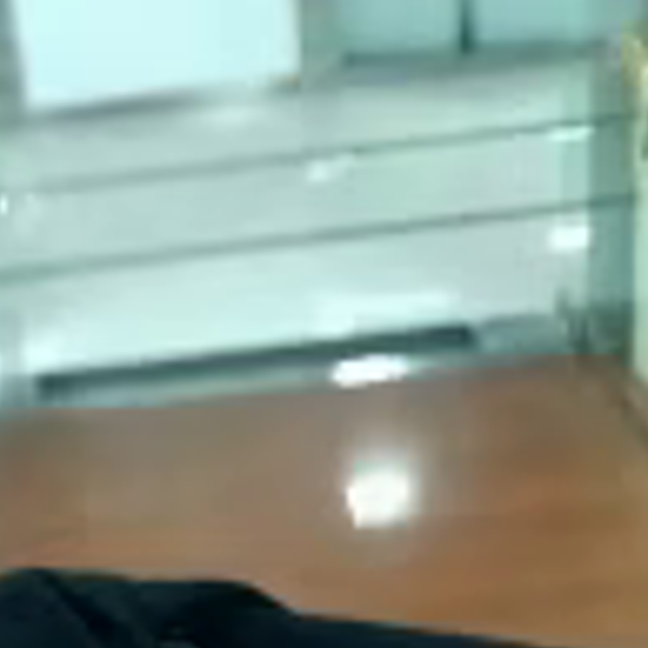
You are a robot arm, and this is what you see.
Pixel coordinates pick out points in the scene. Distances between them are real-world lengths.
As the crow flies, the spot at (x=524, y=237) to the spot at (x=517, y=257) is 0.02 metres.
The estimated depth of the spot at (x=156, y=83) from the camera is 1.30 metres.
The spot at (x=470, y=163) sits 1.37 metres from the camera.
